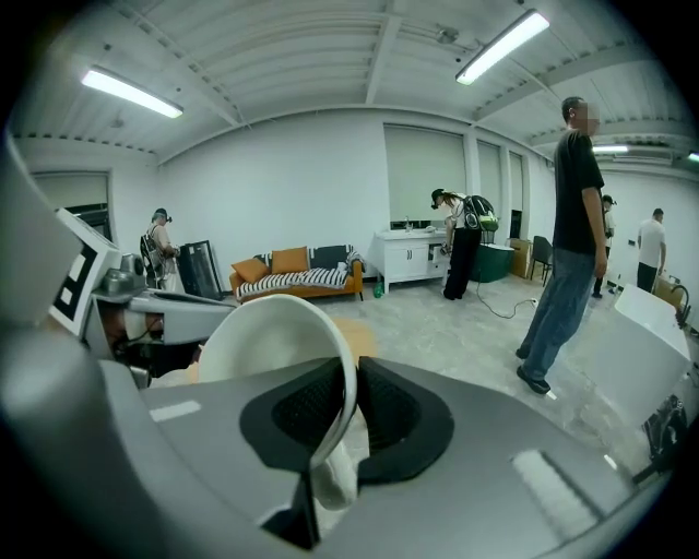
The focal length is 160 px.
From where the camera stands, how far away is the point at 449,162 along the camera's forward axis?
2.16m

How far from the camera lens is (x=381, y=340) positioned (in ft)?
4.39

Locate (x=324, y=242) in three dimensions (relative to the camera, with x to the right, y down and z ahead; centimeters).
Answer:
(-38.8, -50.6, 236.1)

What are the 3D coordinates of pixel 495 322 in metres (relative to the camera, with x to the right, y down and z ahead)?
(1.409, 0.443, 1.283)

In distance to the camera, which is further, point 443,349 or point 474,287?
point 474,287

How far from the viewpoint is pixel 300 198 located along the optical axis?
213.4 centimetres

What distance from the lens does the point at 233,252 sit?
2.30 meters

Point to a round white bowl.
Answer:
(273,339)

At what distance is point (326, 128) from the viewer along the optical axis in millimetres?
1823

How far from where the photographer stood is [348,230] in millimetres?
2323

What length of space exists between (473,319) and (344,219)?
200.7 cm

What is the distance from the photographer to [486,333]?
1183mm

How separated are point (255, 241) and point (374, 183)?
1.96m

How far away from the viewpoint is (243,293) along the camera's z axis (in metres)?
1.82

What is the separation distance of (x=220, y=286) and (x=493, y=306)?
3.98 meters

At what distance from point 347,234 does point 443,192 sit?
137.0cm

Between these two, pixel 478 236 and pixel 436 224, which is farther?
pixel 436 224

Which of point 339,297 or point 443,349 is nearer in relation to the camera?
point 443,349
